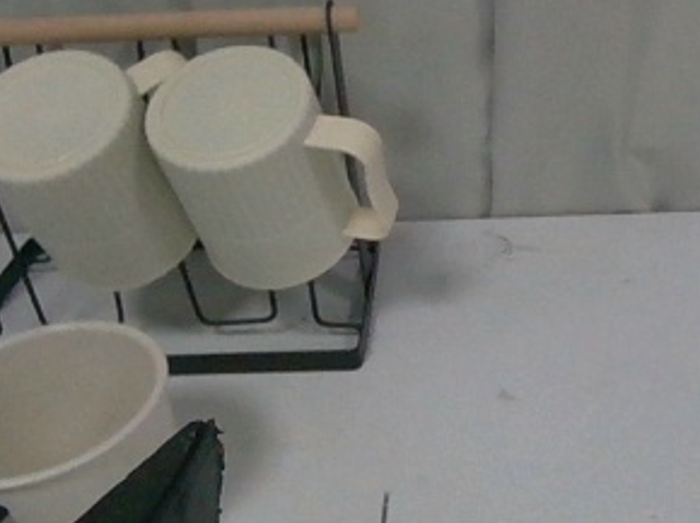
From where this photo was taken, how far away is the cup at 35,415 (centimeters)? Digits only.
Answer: 44.2
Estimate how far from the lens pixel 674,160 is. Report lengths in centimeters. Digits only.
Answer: 59.1
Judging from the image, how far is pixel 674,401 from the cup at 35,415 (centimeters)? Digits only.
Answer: 29.9
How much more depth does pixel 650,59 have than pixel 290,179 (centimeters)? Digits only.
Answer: 10.6
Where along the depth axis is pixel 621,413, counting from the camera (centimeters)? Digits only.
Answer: 47.0
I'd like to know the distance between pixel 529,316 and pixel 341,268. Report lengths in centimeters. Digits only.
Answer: 11.9
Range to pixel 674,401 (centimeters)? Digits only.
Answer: 47.3
